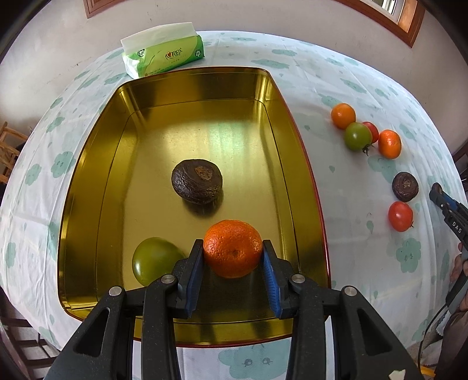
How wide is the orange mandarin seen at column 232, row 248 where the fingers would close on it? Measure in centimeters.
3.5 cm

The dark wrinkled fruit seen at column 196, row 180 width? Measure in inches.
1.5 in

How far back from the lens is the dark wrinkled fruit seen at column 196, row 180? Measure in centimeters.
12.5 cm

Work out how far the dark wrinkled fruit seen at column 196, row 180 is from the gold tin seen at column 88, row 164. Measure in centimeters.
10.3 cm

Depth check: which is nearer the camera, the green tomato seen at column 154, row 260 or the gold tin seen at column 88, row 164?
The green tomato

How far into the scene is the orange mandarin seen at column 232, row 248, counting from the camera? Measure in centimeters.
10.0 cm

